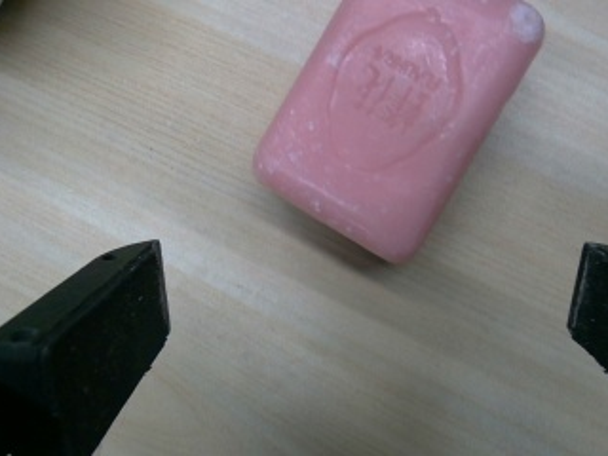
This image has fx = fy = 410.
- Is the surface at [415, 183] more in the foreground than the surface at [190, 361]? True or false?
- True.
- So how far away from us is the pale wood-grain table at [71, 171] in this picture?
- About 0.156 metres.
- depth of the surface at [251, 86]
- About 0.142 metres.
